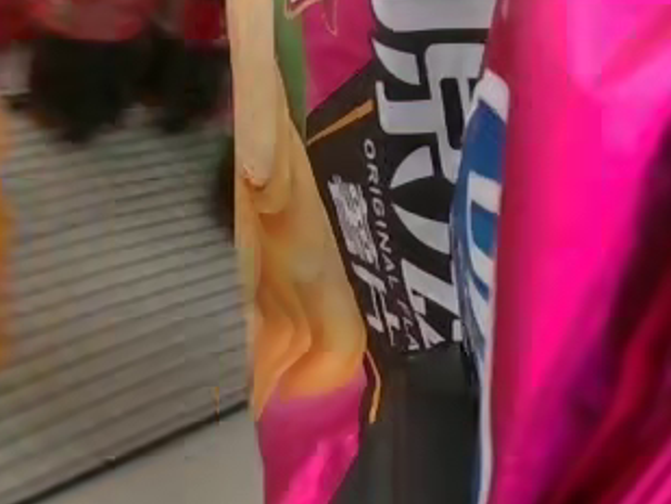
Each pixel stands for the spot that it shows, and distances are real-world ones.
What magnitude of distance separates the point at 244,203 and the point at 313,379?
1.65 inches

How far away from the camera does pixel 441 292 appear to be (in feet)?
0.33

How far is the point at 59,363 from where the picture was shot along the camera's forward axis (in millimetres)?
373

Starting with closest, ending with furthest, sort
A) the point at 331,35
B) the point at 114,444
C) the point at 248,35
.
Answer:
the point at 331,35, the point at 248,35, the point at 114,444

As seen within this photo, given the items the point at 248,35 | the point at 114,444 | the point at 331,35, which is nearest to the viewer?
the point at 331,35

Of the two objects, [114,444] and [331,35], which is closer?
[331,35]

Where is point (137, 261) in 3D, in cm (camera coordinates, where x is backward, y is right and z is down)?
(-44.1, -10.0, 0.5)

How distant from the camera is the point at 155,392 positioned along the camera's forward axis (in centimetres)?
37.3

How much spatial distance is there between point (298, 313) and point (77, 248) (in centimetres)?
32.3

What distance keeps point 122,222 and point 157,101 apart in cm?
10.1

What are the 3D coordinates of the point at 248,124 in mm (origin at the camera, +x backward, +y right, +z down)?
(-151, -15, -22)

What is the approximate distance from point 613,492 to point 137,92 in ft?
1.62

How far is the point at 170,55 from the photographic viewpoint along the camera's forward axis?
503 millimetres

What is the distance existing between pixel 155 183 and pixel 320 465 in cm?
39.4

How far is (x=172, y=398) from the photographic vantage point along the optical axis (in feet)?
1.23

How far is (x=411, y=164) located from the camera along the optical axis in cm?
10.1

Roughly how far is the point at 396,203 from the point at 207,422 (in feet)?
0.92

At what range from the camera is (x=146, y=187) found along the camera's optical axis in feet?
1.62

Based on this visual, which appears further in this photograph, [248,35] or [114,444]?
[114,444]

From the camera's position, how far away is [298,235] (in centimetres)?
13.5

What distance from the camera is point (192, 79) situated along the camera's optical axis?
51.3 cm

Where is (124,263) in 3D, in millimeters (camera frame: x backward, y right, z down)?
(-436, -105, 7)
